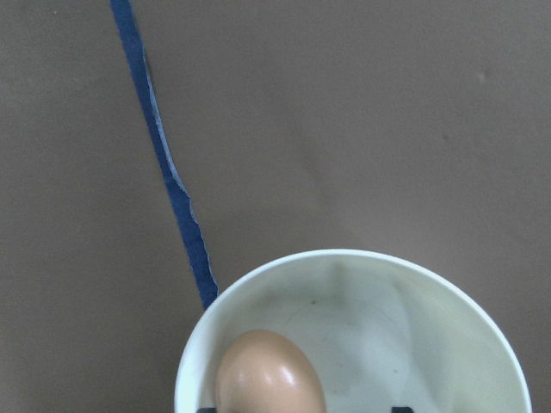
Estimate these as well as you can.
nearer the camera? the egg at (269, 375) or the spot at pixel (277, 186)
The egg at (269, 375).
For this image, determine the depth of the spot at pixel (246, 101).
18.3 centimeters.
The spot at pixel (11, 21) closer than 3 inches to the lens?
No.
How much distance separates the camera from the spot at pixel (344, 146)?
17.8 centimeters.
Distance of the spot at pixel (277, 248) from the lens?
18.6 centimeters.
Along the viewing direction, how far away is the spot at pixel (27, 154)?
20.0 centimeters.
